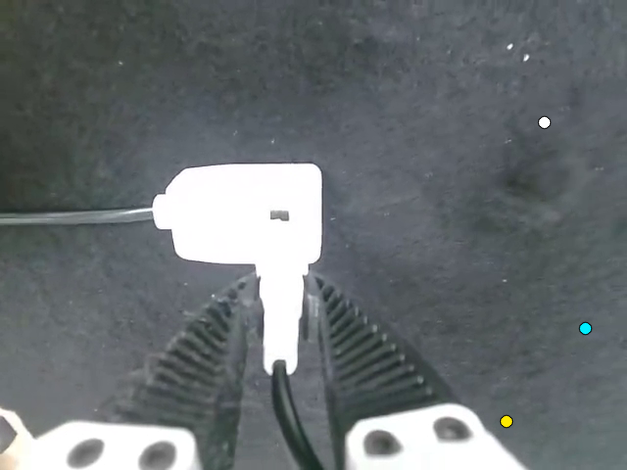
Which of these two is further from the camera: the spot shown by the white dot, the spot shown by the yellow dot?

spot shown by the yellow dot

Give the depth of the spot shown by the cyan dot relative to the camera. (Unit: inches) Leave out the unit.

7.4

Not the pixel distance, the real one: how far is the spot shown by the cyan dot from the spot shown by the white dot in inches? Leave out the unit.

3.7

